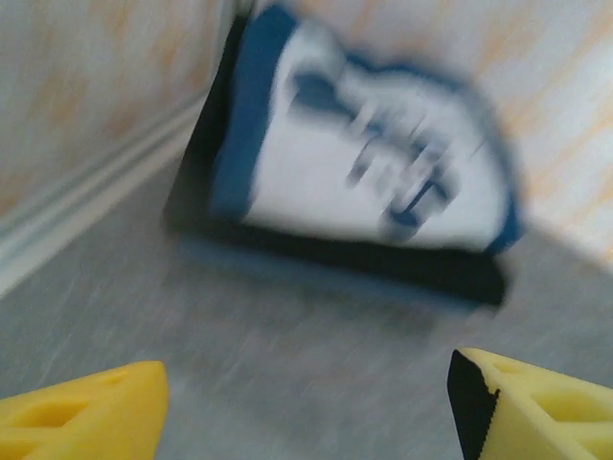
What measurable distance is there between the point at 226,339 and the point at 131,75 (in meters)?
0.275

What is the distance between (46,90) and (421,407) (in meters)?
0.384

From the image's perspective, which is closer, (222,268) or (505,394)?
(505,394)

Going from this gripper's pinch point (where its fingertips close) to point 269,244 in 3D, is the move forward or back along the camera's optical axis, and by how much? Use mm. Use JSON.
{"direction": "forward", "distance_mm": 158}

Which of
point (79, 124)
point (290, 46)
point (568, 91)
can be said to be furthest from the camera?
point (568, 91)

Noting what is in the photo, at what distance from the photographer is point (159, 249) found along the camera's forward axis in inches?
11.81

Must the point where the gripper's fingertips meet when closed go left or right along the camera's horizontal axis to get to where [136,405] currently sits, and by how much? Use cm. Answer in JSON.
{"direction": "left", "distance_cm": 3.6}

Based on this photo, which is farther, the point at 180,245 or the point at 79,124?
the point at 79,124

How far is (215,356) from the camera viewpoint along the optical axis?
266mm

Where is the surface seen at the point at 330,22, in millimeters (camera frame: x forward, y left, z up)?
(450, -35, 250)

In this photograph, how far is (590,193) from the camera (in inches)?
17.73

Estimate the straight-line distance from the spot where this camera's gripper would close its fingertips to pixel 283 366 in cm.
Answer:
19.5

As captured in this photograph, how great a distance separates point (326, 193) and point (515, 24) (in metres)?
0.308

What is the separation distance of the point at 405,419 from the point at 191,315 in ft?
0.587

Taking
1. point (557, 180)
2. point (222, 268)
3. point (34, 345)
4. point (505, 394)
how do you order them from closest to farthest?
point (505, 394)
point (34, 345)
point (222, 268)
point (557, 180)

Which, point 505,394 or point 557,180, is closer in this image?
point 505,394

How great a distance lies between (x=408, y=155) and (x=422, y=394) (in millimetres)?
188

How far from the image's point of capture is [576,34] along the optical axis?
365 mm

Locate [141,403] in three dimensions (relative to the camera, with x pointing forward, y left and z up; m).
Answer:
(0.081, 0.035, -0.038)

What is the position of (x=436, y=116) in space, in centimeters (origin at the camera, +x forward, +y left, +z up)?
(31.1, -11.2, 9.5)

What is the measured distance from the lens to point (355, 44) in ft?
1.491

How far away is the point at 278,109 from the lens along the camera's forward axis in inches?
9.76

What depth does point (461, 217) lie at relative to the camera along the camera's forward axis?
26.3 centimetres

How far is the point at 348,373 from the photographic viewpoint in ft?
0.950

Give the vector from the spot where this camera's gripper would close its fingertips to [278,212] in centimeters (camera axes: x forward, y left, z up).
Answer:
(14.5, 1.6, 4.6)

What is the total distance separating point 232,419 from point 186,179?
6.33 inches

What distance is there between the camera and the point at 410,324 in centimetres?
33.5
